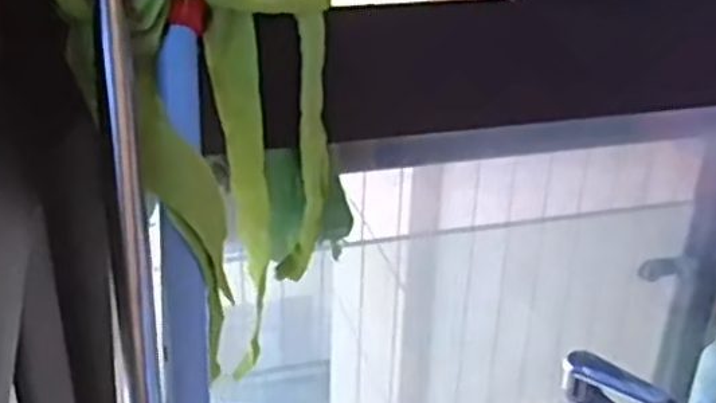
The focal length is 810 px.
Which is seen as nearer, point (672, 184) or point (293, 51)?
point (293, 51)

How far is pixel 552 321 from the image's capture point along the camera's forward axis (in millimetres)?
1081

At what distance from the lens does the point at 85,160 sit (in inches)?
24.38

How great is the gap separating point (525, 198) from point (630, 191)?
15.3 centimetres

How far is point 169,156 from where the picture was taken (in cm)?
51.5

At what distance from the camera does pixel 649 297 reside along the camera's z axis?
111.9 cm

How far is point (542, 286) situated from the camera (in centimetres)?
106.0

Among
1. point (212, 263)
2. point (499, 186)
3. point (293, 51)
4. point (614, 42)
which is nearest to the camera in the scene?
point (212, 263)

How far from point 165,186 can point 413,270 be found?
51.6 centimetres

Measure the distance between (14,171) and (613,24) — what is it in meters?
0.56

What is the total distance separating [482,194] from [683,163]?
0.889 ft

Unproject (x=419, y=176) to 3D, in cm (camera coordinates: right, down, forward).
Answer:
(7.3, -3.0, 96.1)

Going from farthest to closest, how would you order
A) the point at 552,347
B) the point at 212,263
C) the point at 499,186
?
the point at 552,347, the point at 499,186, the point at 212,263

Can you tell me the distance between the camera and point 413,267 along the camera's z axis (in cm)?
98.3

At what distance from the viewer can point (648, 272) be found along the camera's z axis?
1.09 metres

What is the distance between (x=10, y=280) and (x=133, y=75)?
0.566 ft

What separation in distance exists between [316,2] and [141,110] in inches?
6.26

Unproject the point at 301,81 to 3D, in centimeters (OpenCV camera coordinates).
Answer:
(-4.3, -9.2, 61.7)

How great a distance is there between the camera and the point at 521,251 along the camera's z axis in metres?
1.03

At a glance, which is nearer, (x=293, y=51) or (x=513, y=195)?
(x=293, y=51)

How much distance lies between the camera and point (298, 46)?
604 millimetres

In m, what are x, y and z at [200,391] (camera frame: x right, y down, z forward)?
(-0.098, 0.119, 0.505)

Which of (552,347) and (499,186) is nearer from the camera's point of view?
(499,186)
